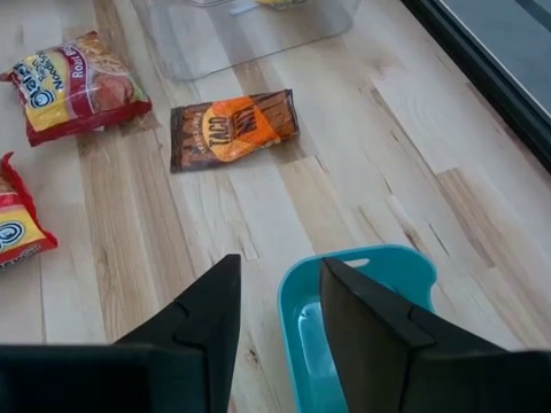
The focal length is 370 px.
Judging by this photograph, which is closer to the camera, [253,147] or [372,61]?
[253,147]

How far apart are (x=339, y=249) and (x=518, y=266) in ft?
0.464

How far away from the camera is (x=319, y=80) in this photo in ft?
1.310

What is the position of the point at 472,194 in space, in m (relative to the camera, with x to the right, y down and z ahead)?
(0.172, -0.011, 0.340)

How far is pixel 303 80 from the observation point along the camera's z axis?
399 millimetres

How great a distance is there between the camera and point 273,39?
0.425 m

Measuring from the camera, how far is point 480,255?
314 mm

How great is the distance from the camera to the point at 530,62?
66.75 inches

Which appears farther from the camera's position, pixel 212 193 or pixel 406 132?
pixel 406 132

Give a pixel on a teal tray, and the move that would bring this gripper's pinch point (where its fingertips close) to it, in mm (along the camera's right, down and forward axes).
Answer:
(400, 272), offset (84, 27, 156)

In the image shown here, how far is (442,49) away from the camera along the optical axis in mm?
424

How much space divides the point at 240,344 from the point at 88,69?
0.284 m

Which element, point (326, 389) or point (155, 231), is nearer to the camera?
point (326, 389)

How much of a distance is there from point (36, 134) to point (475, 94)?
425 mm

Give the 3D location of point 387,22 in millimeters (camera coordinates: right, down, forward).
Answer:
(129, -215, 444)

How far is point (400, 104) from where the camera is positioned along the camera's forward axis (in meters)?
0.386

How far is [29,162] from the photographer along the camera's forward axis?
1.123 ft

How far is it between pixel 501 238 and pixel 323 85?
21.8 cm
